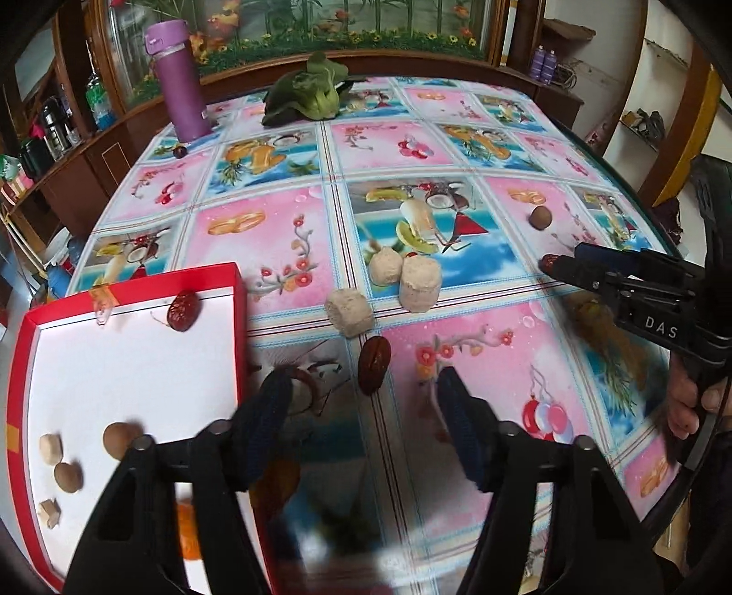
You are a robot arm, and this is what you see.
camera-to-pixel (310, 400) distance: 5.7 inches
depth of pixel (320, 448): 5.1 inches
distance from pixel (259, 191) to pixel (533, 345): 10.3 inches
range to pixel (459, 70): 36.4 inches
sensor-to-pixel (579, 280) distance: 5.7 inches
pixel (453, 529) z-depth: 4.1 inches
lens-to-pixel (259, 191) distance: 9.4 inches
